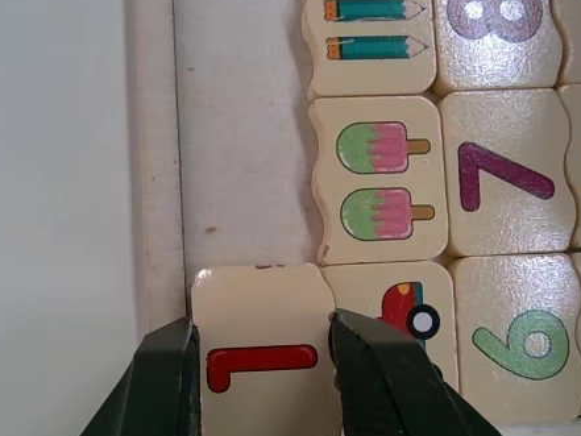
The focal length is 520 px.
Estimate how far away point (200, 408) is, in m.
0.097
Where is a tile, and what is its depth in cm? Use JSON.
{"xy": [510, 198], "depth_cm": 11.3}
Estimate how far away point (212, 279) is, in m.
0.101
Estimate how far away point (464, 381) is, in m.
0.112
